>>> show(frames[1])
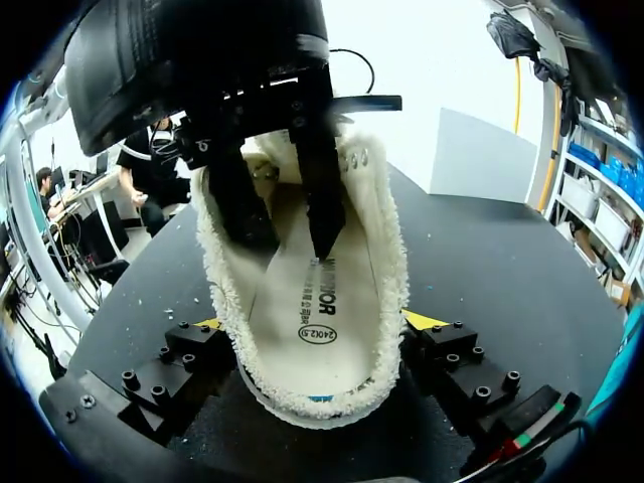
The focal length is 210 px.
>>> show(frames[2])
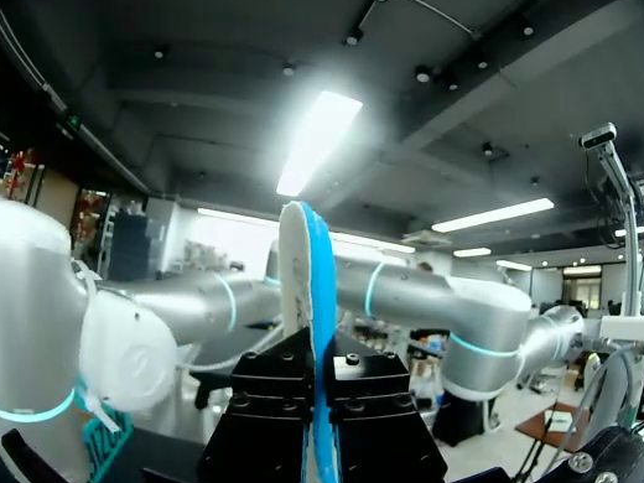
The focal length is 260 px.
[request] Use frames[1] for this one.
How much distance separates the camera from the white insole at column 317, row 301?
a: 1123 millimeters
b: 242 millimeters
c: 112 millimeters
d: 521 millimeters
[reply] c: 112 millimeters
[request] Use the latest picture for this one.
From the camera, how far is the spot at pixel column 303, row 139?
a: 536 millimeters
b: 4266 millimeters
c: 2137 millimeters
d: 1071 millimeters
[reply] c: 2137 millimeters
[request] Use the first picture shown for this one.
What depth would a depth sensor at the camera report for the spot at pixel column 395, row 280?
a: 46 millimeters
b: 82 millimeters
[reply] b: 82 millimeters
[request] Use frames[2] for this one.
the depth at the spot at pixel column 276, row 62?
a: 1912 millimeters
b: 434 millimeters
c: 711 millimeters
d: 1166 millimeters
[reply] a: 1912 millimeters
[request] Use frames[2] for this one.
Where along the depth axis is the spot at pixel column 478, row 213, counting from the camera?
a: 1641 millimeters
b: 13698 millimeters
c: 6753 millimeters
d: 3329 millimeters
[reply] d: 3329 millimeters
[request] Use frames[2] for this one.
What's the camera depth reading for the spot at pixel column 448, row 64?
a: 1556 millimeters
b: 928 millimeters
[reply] a: 1556 millimeters
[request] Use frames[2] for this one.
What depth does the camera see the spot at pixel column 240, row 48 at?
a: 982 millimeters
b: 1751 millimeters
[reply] b: 1751 millimeters
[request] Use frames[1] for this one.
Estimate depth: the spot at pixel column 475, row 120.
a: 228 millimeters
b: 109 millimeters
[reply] a: 228 millimeters
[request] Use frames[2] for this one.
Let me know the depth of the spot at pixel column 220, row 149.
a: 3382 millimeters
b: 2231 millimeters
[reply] a: 3382 millimeters
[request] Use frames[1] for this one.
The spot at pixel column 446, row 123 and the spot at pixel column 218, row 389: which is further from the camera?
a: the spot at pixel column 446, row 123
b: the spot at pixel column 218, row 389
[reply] a: the spot at pixel column 446, row 123
